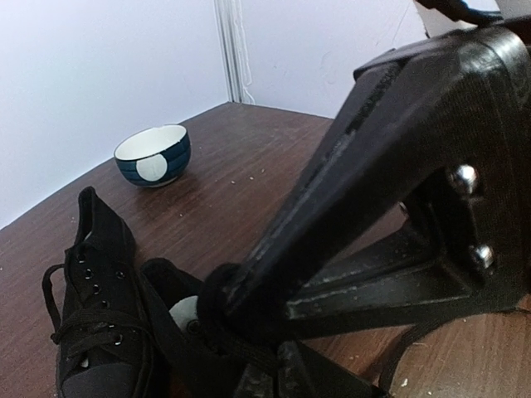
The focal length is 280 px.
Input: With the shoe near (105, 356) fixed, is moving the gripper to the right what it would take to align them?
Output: No.
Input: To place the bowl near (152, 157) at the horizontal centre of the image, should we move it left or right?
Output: Right.
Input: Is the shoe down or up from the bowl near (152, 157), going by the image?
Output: Down.
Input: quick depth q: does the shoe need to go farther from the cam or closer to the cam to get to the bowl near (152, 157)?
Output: Farther.
